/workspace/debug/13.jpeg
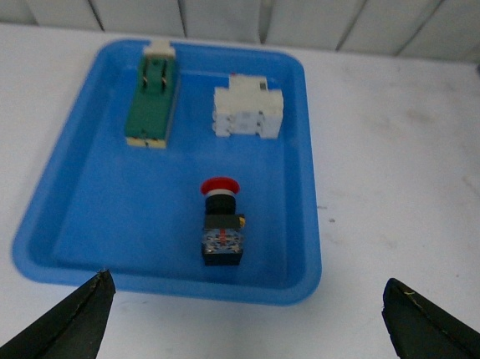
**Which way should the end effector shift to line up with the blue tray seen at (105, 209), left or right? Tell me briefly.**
From what I can see, left.

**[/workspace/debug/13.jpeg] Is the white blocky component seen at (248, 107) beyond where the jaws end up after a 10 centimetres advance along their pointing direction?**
Yes

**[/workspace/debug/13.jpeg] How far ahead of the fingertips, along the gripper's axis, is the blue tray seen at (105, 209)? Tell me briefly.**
The blue tray seen at (105, 209): 21.7 centimetres.

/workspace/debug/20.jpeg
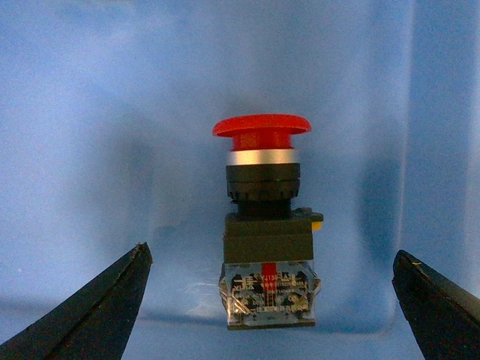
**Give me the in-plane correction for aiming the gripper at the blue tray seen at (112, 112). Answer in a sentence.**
Move 6.9 centimetres left and 2.8 centimetres up to align with the blue tray seen at (112, 112).

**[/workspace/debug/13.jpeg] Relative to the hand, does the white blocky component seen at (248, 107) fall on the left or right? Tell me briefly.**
My answer: right.

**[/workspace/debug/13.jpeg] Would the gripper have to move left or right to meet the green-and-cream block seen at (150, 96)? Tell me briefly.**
Left.

